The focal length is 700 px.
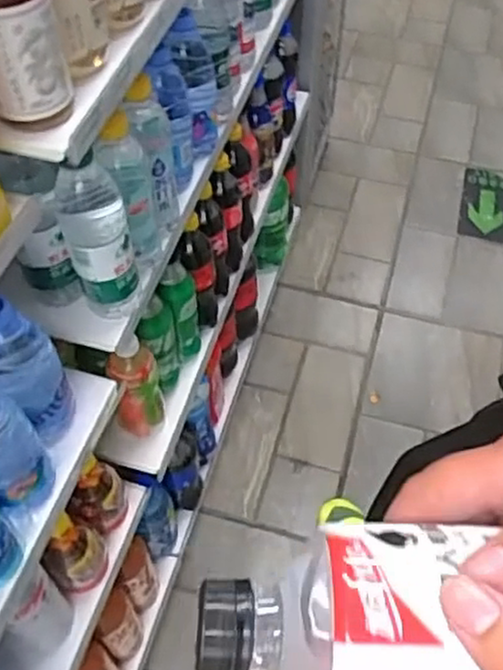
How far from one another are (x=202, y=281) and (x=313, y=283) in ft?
2.568

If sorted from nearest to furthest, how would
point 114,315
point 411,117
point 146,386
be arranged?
point 114,315 < point 146,386 < point 411,117

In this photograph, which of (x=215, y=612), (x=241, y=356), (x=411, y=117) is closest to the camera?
(x=215, y=612)

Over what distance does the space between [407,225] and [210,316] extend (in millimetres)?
971

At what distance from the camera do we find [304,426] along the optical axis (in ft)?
5.092

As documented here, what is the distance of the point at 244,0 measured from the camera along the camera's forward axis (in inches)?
37.95

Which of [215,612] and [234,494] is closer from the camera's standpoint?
[215,612]

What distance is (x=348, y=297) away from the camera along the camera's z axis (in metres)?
1.768

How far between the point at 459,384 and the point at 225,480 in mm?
582

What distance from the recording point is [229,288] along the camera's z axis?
1.209 m

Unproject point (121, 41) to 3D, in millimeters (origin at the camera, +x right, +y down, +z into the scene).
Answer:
(-116, -264, 619)

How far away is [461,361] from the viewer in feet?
5.413

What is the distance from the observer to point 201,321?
1103 millimetres

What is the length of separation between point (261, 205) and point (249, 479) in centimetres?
57.3

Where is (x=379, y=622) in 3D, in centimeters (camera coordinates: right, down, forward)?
(3.9, 8.6, 21.7)

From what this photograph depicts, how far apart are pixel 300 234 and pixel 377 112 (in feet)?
2.060

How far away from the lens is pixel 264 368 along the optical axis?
5.317 feet

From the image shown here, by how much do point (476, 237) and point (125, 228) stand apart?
140.8cm

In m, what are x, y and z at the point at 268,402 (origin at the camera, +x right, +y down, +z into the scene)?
(0.040, 0.148, 1.579)

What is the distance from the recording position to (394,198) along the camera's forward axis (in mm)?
1976

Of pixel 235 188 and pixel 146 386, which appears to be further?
pixel 235 188

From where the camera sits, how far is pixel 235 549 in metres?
1.412

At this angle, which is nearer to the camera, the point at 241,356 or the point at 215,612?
the point at 215,612
